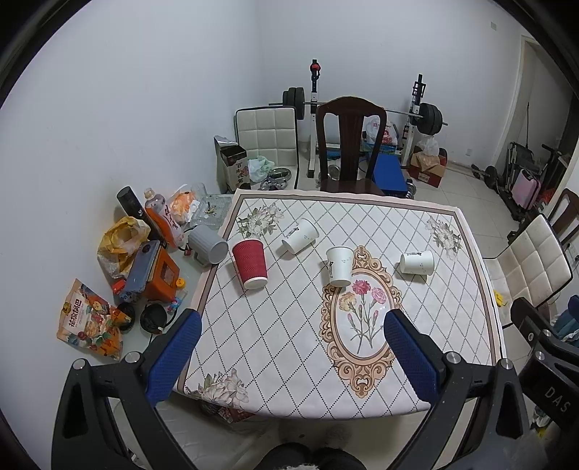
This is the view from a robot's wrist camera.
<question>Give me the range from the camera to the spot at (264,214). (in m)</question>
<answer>I'd estimate 0.726m.</answer>
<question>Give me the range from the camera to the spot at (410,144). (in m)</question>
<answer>I'd estimate 1.867m.</answer>
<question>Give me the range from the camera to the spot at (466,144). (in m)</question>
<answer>I'd estimate 1.880m.</answer>
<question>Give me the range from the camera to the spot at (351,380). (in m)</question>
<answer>I'd estimate 0.404m.</answer>
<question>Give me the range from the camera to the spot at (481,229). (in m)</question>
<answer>I'd estimate 1.532m.</answer>
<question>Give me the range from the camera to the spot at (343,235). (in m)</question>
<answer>I'd estimate 0.653m.</answer>
